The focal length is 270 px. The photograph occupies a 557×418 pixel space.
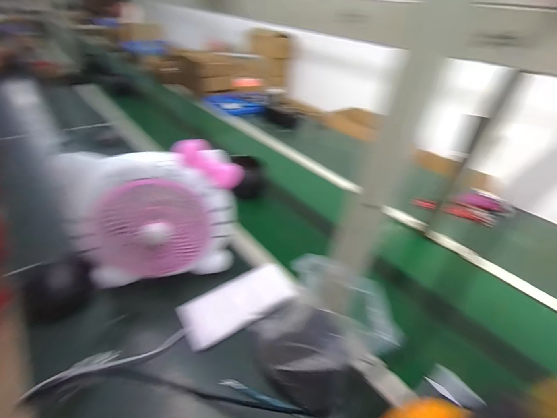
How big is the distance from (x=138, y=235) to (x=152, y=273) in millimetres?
111

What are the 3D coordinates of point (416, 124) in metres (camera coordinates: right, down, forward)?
(0.569, -0.347, 1.118)

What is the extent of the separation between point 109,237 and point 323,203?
2.131 feet

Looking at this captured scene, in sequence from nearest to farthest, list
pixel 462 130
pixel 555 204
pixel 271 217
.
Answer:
1. pixel 271 217
2. pixel 462 130
3. pixel 555 204

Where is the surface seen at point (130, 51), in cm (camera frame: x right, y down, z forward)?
(-126.0, -134.2, 231.9)

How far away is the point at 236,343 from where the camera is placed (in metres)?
0.47

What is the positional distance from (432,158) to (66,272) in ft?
4.04

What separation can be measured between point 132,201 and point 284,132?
111.6 centimetres

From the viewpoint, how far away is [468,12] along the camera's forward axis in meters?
0.23

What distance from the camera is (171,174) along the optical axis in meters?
0.44

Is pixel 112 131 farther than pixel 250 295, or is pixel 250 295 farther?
pixel 112 131

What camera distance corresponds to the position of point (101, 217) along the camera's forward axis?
0.44 meters

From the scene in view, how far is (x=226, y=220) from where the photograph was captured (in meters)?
0.52

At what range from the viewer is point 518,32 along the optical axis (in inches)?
9.08

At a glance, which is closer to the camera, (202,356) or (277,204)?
(202,356)

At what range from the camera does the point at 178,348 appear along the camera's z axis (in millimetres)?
453

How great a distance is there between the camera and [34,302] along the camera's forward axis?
471 millimetres

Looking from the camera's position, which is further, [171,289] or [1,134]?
[1,134]

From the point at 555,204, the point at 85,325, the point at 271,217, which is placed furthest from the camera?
the point at 555,204

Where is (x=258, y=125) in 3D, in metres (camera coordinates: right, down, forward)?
(-0.103, -0.444, 1.435)

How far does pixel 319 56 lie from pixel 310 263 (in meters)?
1.29

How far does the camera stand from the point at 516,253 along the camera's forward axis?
94.8cm

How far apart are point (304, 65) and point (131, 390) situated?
146.4 cm
